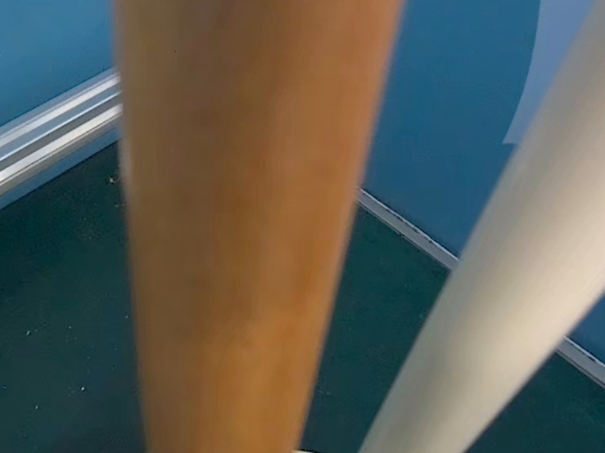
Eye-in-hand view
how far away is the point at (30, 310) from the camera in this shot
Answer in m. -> 0.380
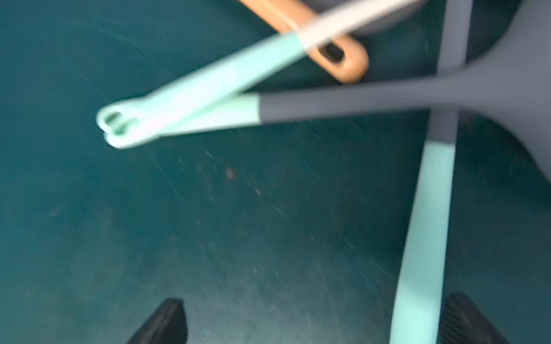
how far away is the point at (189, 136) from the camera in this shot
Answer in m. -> 0.222
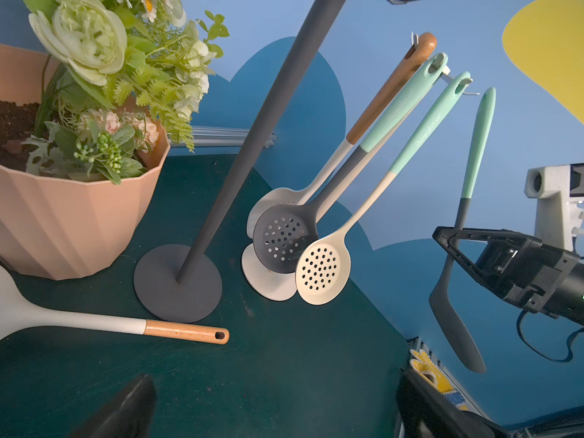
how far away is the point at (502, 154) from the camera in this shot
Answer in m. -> 0.510
